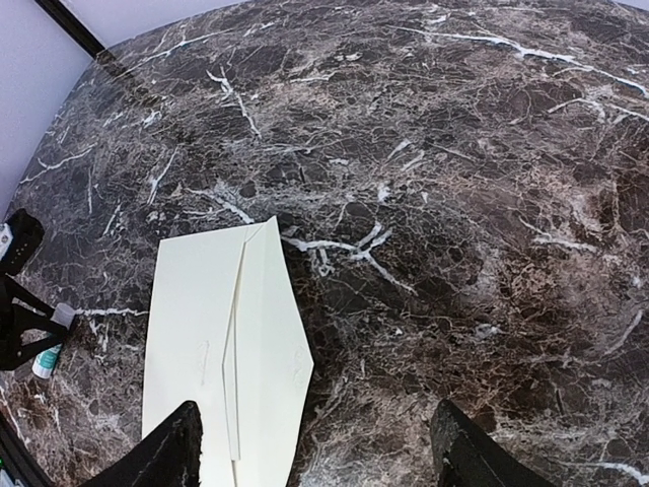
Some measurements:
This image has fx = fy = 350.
Q1. Ranking the spot at 524,437 and the spot at 489,443 by distance from the camera, which comes out farther?
A1. The spot at 524,437, I'd say.

Q2. Length of the straight line joining the spot at 524,437 and the spot at 234,76?
A2. It's about 43 cm.

Q3. In this picture, how far from the camera is the spot at 234,76?
A3. It's roughly 36 cm from the lens.

Q4. Hey, which is nearer the camera, the spot at 122,121 or the spot at 376,198?
A4. The spot at 376,198, it seems.

